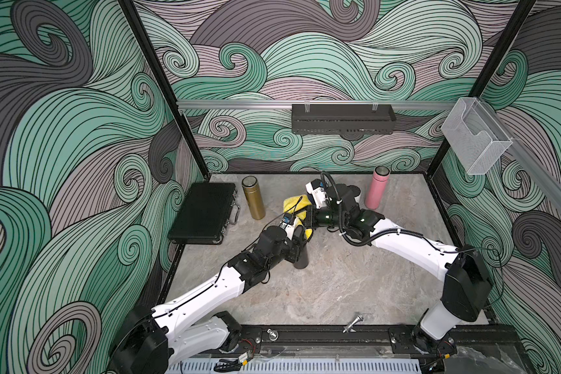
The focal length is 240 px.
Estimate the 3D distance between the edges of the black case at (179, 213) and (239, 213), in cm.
24.6
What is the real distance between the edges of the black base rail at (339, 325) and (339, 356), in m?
0.086
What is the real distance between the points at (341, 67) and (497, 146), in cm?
59.2
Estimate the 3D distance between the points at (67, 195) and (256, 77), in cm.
67.9
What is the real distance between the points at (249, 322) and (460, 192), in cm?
100.9
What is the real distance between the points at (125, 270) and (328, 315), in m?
0.666
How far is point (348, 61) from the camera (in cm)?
86.2
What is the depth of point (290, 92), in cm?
96.9
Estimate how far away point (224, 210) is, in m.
1.016
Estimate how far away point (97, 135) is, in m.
0.634
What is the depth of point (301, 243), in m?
0.724
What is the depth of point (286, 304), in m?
0.825
